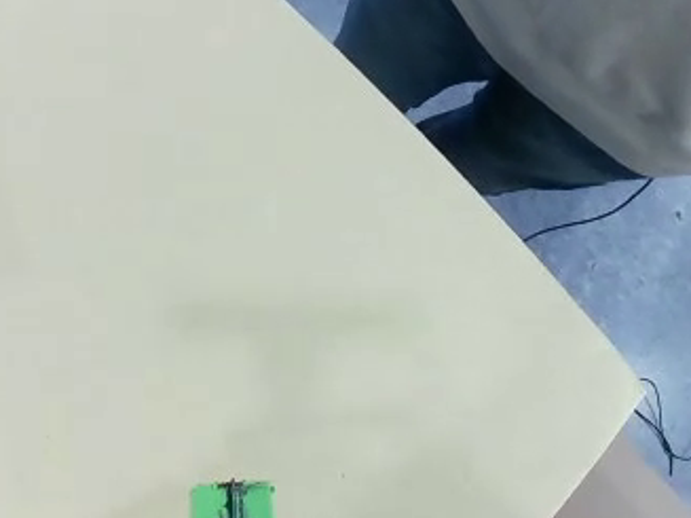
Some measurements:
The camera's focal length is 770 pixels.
[request] Where along the depth axis is the spot at column 138, row 125, counting from the camera in centimetres? Use a full sentence.
[reply] Looking through the camera, the spot at column 138, row 125 is about 17.6 cm away.
[request] Work out how far the spot at column 248, row 28 is from the camera's viewpoint. I need it in centimetres. Use a full sentence.
[reply] In this image, the depth of the spot at column 248, row 28 is roughly 18.6 cm.
[request] Which is farther out, the spot at column 347, row 111 or the spot at column 108, row 438? Use a full sentence.
[reply] Of the two, the spot at column 347, row 111 and the spot at column 108, row 438, the farther is the spot at column 347, row 111.
[request] Depth reading at the spot at column 391, row 273 in centimetres? Use a full sentence.
[reply] Along the camera's viewing axis, the spot at column 391, row 273 is 18.9 cm out.
[request] I want to know how far the spot at column 148, row 375 is from the camera. I need it in centimetres. Use a full sentence.
[reply] The range from the camera to the spot at column 148, row 375 is 17.0 cm.
[request] Please give distance of the spot at column 148, row 375 from the spot at column 138, row 125. I need it in centimetres. Use a full sentence.
[reply] As the crow flies, the spot at column 148, row 375 to the spot at column 138, row 125 is 5.9 cm.
[request] Find the depth of the spot at column 72, row 409. I need it in centimetres. Use a full sentence.
[reply] From the look of it, the spot at column 72, row 409 is 16.6 cm from the camera.
[request] How far is the spot at column 108, row 438 located from the spot at column 347, row 111 in centimetres? Use a full sentence.
[reply] The distance separating the spot at column 108, row 438 and the spot at column 347, row 111 is roughly 9.9 cm.
